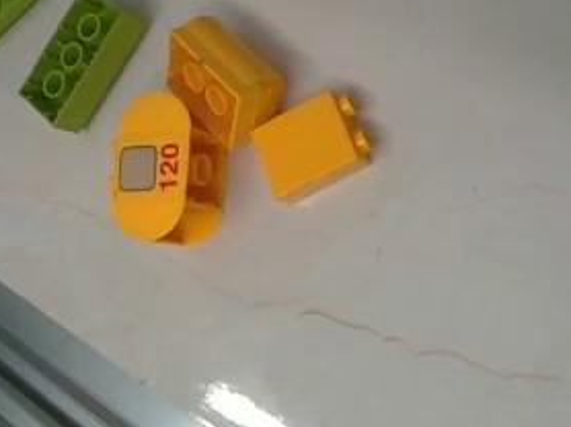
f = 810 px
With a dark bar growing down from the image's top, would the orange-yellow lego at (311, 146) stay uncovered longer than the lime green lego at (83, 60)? Yes
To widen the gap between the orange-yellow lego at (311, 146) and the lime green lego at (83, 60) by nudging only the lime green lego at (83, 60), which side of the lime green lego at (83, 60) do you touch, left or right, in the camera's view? Right
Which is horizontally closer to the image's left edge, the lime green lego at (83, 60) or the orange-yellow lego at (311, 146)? The lime green lego
